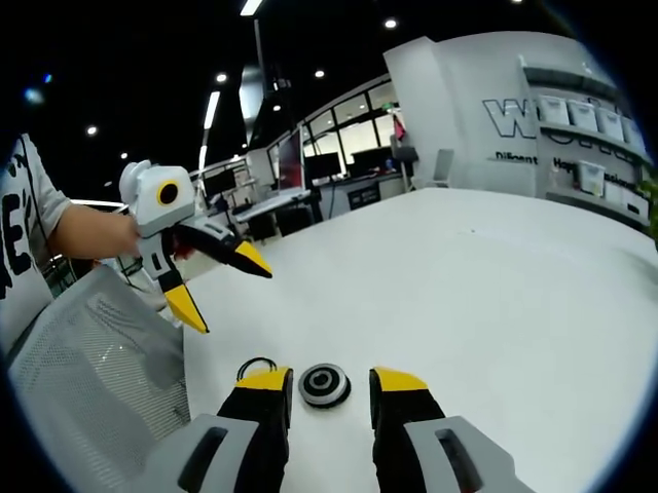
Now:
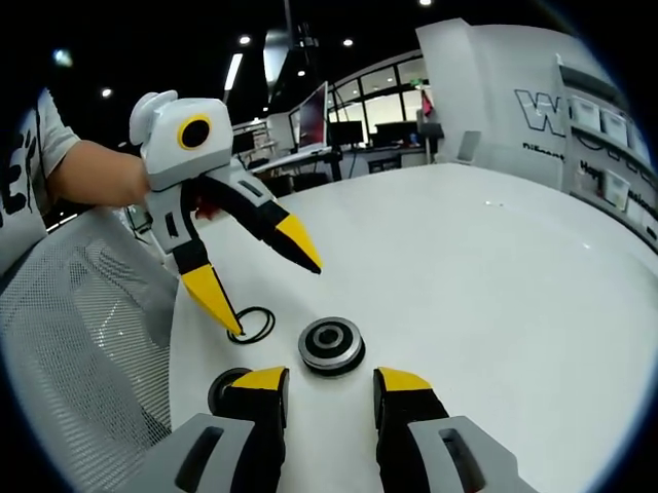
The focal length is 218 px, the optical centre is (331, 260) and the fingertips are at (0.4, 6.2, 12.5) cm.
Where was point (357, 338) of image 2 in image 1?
[343, 378]
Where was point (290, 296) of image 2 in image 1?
[285, 340]
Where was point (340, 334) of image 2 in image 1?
[330, 377]
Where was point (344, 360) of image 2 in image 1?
[335, 396]
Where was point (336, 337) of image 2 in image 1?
[327, 379]
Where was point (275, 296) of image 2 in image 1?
[272, 343]
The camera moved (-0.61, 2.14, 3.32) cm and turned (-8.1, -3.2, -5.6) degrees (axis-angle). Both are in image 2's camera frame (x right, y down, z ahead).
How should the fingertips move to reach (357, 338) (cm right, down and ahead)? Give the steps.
In image 1: (343, 378)
Lens distortion: too large to triangulate
Depth by eye ~ 13.1 cm
Right of the camera ~ 1.6 cm
Down from the camera ~ 4.9 cm
Offset = (right, down, depth) - fingertips = (1.6, 4.9, 13.1) - (0.4, 6.2, 12.5) = (1.2, -1.3, 0.6) cm
Would the fingertips close on that exact spot? maybe
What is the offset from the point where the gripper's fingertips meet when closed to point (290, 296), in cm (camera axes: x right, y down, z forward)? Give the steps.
In image 1: (285, 340)
Lens distortion: too large to triangulate
Depth by eye ~ 20.7 cm
Right of the camera = (x - centre x) * depth / focal length = (290 - 331) * 20.7 / 218 = -3.9 cm
Down from the camera = (y - centre y) * depth / focal length = (296 - 260) * 20.7 / 218 = 3.4 cm
Offset = (right, down, depth) - fingertips = (-3.9, 3.4, 20.7) - (0.4, 6.2, 12.5) = (-4.3, -2.8, 8.2) cm
Would the fingertips close on that exact spot? no
